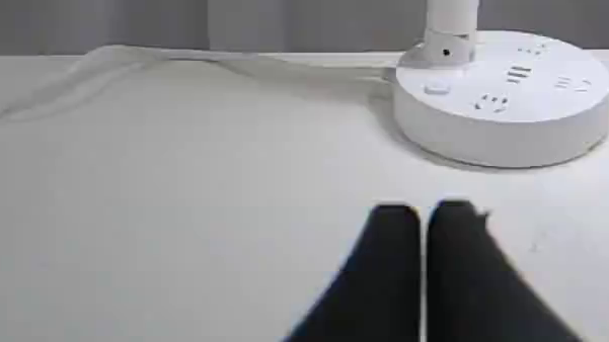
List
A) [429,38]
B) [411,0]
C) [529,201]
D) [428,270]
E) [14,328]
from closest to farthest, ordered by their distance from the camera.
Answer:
[428,270], [14,328], [529,201], [429,38], [411,0]

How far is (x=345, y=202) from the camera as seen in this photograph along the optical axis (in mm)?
528

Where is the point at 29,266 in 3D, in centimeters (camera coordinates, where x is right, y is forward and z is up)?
(-13.7, 49.5, -4.6)

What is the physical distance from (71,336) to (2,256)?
0.082 meters

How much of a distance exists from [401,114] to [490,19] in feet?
3.342

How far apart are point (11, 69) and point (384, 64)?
0.276 meters

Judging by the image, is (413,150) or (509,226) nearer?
(509,226)

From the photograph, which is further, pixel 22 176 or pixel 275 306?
pixel 22 176

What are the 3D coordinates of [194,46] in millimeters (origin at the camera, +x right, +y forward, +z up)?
(-178, 1485, 201)

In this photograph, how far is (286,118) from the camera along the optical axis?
2.032 feet

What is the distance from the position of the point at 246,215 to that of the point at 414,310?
43.2 centimetres

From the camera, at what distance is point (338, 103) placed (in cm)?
63.6

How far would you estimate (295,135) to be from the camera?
59.9cm

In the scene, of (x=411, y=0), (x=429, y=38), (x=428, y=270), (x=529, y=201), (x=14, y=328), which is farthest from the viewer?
(x=411, y=0)

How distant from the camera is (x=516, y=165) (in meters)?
0.548

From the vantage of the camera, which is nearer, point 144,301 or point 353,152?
point 144,301

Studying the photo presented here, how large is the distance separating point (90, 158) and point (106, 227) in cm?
7.9

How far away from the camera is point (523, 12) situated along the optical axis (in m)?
1.545

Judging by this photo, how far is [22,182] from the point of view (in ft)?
1.856

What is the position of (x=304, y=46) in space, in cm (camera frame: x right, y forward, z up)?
(-0.2, 147.9, 20.2)

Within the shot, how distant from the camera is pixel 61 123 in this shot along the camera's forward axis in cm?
62.8

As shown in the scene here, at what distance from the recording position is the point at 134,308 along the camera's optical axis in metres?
0.461

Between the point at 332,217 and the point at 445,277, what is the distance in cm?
42.2
